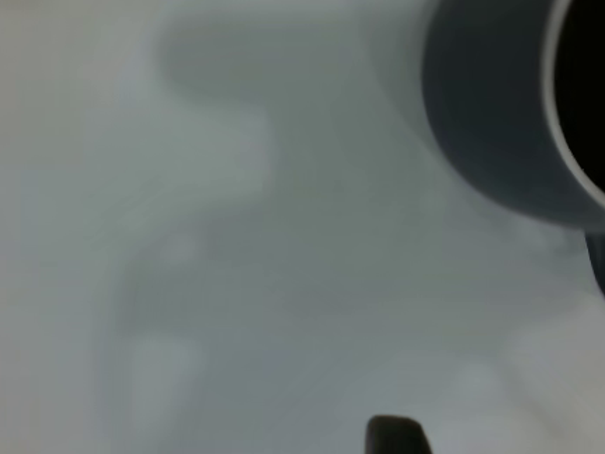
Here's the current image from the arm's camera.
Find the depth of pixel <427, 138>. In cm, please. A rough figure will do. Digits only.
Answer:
30
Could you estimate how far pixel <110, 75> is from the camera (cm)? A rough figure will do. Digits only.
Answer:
28
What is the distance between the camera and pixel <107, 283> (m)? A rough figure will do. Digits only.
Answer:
0.29
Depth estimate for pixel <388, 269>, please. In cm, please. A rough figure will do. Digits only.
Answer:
31
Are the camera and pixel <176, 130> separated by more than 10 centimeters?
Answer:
Yes.
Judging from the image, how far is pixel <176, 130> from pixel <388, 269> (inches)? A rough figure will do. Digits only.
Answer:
4
